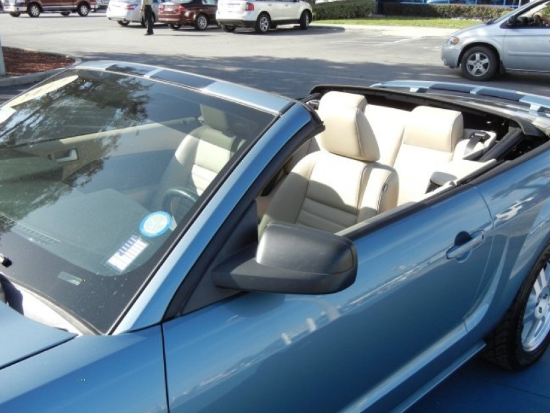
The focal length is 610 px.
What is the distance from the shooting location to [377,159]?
9.32 ft

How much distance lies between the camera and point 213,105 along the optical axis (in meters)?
2.15

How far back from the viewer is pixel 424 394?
250cm

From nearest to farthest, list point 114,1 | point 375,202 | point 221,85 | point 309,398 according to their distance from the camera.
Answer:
point 309,398 → point 221,85 → point 375,202 → point 114,1

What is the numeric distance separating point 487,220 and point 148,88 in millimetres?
1475

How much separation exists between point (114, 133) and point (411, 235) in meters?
1.15

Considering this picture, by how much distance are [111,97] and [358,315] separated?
1255mm

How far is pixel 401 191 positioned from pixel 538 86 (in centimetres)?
959

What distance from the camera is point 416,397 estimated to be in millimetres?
2457

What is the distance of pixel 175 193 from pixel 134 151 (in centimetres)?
32

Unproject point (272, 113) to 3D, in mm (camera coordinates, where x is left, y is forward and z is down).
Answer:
(9, 2014, -308)

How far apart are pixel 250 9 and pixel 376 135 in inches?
749

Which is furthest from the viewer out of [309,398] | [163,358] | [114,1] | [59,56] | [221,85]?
[114,1]

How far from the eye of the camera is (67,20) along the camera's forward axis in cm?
2920

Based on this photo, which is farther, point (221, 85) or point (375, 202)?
point (375, 202)

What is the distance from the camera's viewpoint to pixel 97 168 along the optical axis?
212 centimetres

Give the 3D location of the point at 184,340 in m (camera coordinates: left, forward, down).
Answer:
(0.23, 1.58, 0.35)

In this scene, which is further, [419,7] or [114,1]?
[419,7]

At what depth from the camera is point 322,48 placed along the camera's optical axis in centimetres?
1754

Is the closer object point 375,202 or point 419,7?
point 375,202

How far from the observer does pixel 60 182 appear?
2.09m

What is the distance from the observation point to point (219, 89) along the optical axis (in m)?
2.22

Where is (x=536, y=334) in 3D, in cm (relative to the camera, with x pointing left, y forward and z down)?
(-140, 323, 69)
